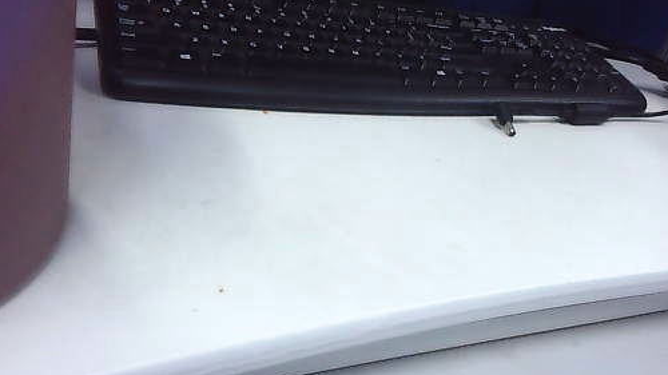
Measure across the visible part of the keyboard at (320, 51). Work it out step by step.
Actual size ~ 42.1 cm
Edge pixels: (99, 34), (618, 74)
Apparent size = sqrt((618 - 99)**2 + (74 - 34)**2) = 521 px
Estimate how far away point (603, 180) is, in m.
0.408
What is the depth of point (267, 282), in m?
0.260
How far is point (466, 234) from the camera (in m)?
0.324
